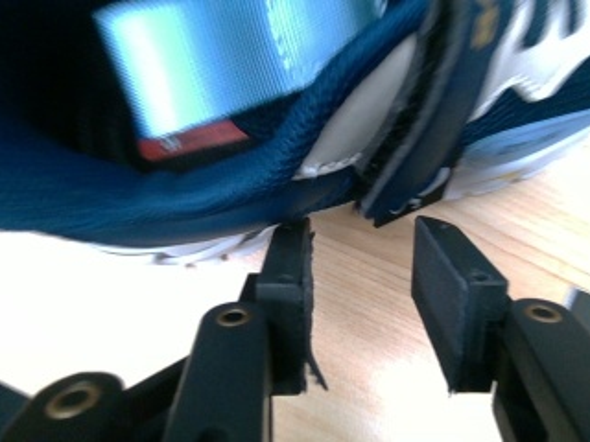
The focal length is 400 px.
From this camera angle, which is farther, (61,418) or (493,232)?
(493,232)

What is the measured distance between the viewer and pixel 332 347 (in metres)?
0.150

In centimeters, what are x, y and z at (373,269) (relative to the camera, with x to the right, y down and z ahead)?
(3.0, 1.8, 14.9)

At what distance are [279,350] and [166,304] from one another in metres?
0.095

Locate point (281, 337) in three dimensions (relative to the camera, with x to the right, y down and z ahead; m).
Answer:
(-0.002, 0.021, 0.074)

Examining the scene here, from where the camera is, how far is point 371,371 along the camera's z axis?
0.487 ft

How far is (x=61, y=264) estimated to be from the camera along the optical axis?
162 mm

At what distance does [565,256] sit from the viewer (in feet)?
0.464

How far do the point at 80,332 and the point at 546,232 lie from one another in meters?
0.182

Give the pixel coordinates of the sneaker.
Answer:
(244, 111)

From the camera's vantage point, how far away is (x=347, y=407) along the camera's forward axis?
5.88 inches

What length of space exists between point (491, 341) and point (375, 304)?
0.257ft

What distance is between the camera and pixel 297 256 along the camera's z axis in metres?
0.081

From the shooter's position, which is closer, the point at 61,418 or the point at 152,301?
the point at 61,418

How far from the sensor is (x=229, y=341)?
64 millimetres

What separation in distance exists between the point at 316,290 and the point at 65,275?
0.097 meters

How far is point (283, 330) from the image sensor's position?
0.073 meters
